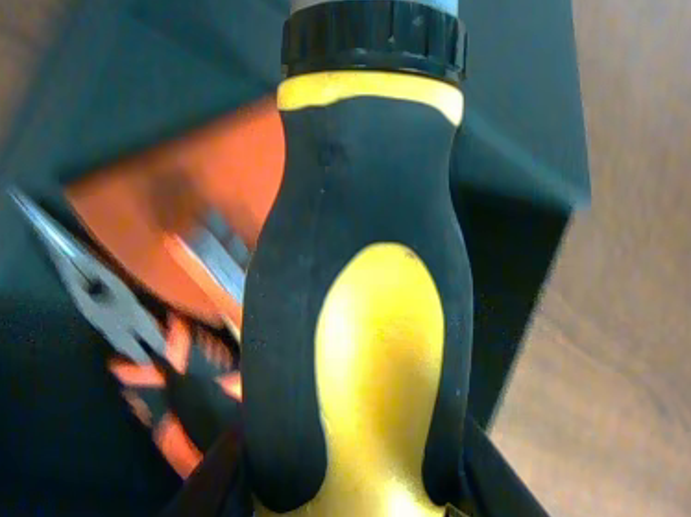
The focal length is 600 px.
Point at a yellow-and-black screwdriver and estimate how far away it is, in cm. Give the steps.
Position in the image: (357, 290)
Edges: (261, 232), (460, 232)
Size in pixels = 460 - 261 = 199 px
Physical size ≈ 2.6 cm
Distance from the camera = focal length · physical size / size in pixels = 600 · 2.6 / 199 = 7.8 cm
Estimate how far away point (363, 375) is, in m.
0.07
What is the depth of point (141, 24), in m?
0.22
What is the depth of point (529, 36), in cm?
27.3
